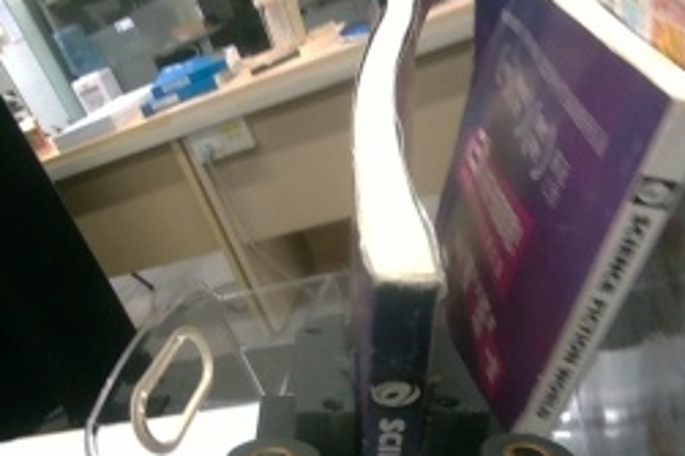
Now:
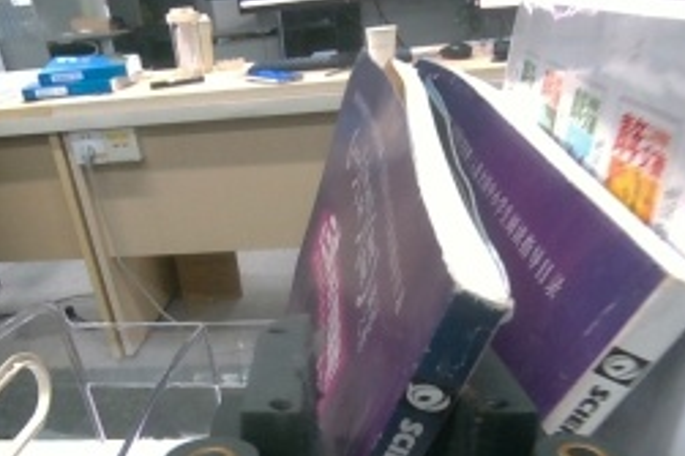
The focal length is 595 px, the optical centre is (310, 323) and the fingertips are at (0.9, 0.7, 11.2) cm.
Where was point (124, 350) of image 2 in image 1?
[272, 328]
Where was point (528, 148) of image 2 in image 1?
[578, 28]
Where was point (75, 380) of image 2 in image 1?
[230, 346]
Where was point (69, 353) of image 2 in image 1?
[222, 326]
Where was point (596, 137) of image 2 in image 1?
[639, 4]
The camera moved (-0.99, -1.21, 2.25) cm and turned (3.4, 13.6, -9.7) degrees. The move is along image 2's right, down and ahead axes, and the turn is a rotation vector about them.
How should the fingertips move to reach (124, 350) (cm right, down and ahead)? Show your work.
Same point in image 1: (272, 328)
Lens distortion: small
Without the rotation = (272, 328) rotated by (-3.4, -13.6, 9.7) degrees = (122, 345)
Disparity in y = 345 - 350 = -5 px, too small to triangulate
Estimated depth ≈ 32.5 cm
Right of the camera = (x - centre x) · depth / focal length = (124 - 310) · 32.5 / 595 = -10.2 cm
Down from the camera = (y - centre y) · depth / focal length = (350 - 323) · 32.5 / 595 = 1.5 cm
From the fingertips = (right, down, depth) - fingertips = (-10.2, 1.5, 32.5) - (0.9, 0.7, 11.2) = (-11.1, 0.8, 21.3) cm
If I closed now, would that point be between the fingertips? no
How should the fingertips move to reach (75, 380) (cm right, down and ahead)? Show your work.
Same point in image 1: (230, 346)
Lens distortion: small
Without the rotation = (230, 346) rotated by (-3.4, -13.6, 9.7) degrees = (72, 357)
Disparity in y = 357 - 380 = -23 px
Pixels from centre = 357 - 323 = 34 px
Depth = (focal length · move down - pixels from centre · move ahead) / disparity = (595 · (-1.21) - 34 · 2.25) / (-23) = (-719.95 - 76.5) / (-23) = -796.45 / (-23) = 34.6 cm
Right of the camera = (x - centre x) · depth / focal length = (75 - 310) · 34.6 / 595 = -13.7 cm
Down from the camera = (y - centre y) · depth / focal length = (380 - 323) · 34.6 / 595 = 3.3 cm
From the fingertips = (right, down, depth) - fingertips = (-13.7, 3.3, 34.6) - (0.9, 0.7, 11.2) = (-14.6, 2.6, 23.4) cm
If I closed now, would that point be between the fingertips? no
